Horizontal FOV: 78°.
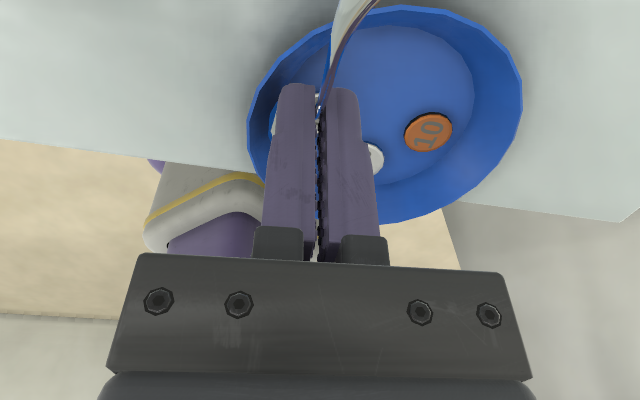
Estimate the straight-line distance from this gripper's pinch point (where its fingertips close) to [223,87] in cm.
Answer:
6.5

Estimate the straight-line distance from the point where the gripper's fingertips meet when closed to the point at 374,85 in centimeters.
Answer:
5.6

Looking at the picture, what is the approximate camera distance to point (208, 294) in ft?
0.217

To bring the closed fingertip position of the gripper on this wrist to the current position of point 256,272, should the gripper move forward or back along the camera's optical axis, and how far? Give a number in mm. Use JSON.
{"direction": "back", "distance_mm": 57}

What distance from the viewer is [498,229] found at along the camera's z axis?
1.471ft

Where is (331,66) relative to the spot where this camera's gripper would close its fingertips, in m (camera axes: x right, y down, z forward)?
(0.003, 0.004, -0.049)

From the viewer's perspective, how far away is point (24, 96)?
173 millimetres

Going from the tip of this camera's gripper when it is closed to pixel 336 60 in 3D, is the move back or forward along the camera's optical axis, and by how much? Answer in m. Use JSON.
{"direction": "back", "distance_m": 0.053}

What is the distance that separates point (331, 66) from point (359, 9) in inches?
0.94

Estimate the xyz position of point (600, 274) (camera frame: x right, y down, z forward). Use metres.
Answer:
(0.227, 0.060, 0.318)

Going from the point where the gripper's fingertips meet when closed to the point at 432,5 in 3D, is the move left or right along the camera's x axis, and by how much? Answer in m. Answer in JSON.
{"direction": "right", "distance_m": 0.044}

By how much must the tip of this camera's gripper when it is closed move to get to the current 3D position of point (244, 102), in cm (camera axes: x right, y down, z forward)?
(-3.4, -1.4, 5.3)

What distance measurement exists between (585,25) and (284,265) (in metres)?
0.166

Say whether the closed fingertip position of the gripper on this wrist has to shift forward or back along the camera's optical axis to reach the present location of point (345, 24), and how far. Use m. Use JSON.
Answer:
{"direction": "back", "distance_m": 0.066}

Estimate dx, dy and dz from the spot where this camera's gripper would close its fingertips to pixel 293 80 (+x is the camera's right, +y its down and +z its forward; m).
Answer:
(-0.010, -0.021, 0.042)

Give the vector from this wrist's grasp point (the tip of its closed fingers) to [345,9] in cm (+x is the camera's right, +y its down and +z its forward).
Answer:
(0.5, 0.1, -6.7)

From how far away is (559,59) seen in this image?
170 mm

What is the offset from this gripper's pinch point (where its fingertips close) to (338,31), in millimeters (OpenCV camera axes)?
(4, 2, -62)

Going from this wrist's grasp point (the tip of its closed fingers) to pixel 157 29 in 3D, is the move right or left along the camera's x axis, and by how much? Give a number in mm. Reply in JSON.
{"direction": "left", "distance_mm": 62}

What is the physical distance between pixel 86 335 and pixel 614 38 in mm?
2511
